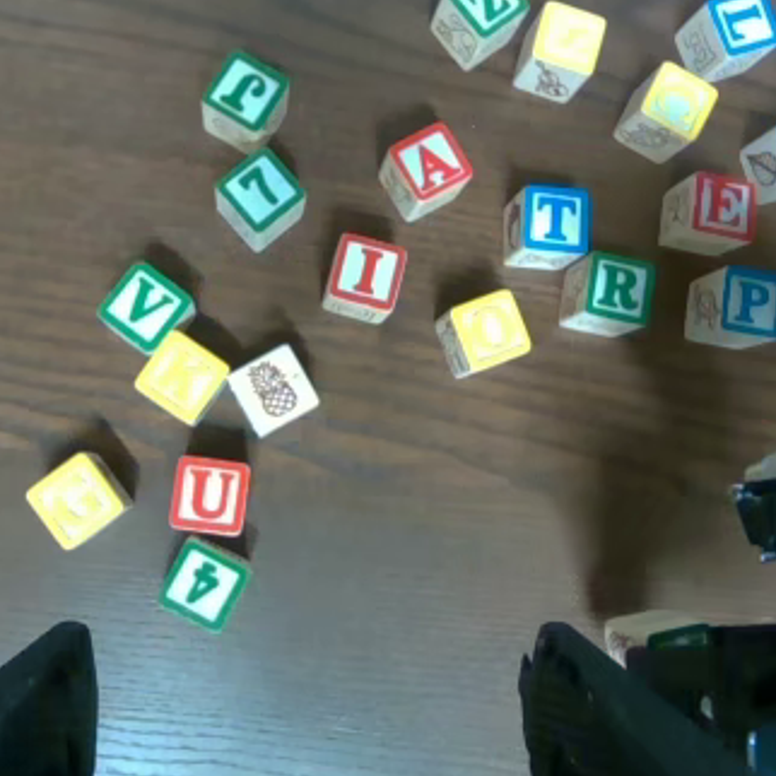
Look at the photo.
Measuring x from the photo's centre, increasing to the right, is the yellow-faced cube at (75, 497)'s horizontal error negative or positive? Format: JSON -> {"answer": "negative"}
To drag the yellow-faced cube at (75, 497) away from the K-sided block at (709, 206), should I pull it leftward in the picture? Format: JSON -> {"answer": "yes"}
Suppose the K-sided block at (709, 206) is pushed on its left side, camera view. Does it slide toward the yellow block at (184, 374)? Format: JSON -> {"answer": "no"}
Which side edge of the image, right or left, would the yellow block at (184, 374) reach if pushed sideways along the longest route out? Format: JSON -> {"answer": "right"}
